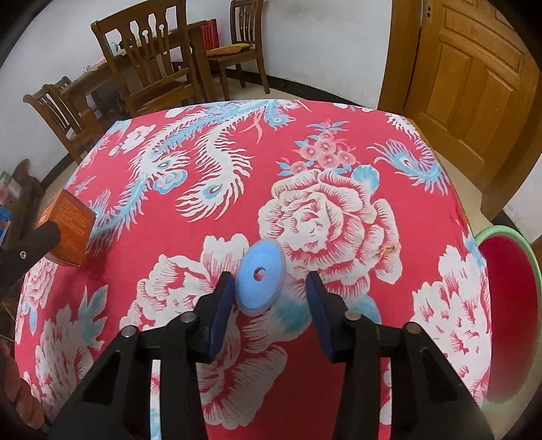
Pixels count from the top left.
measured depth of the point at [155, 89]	72.9 centimeters.
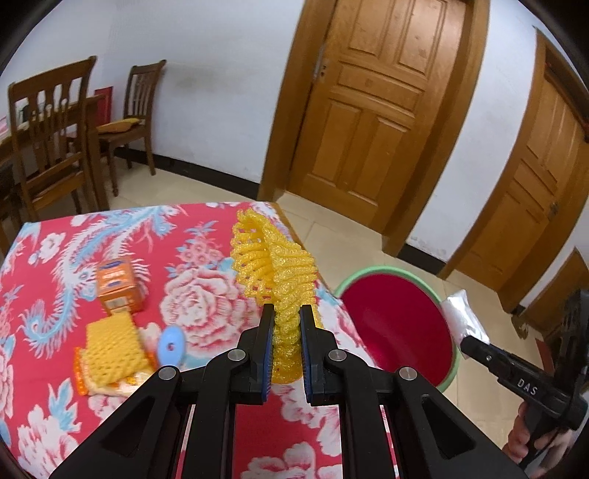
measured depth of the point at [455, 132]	81.6 centimeters.
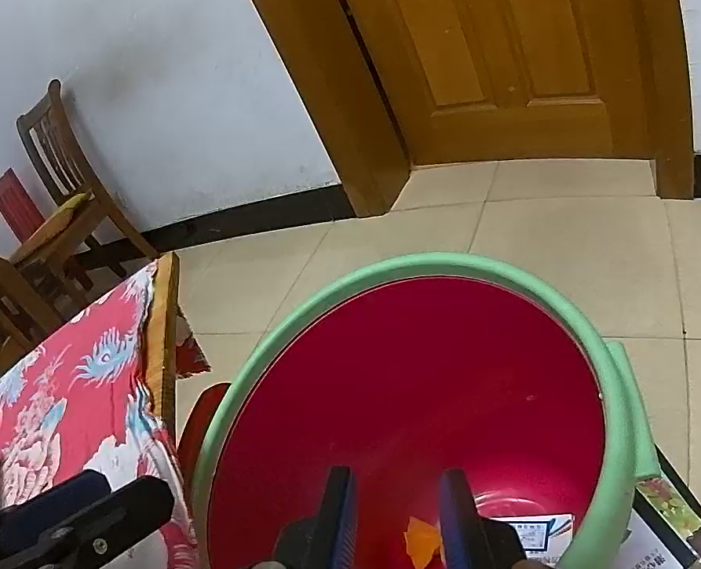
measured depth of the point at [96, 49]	138.4 centimeters.
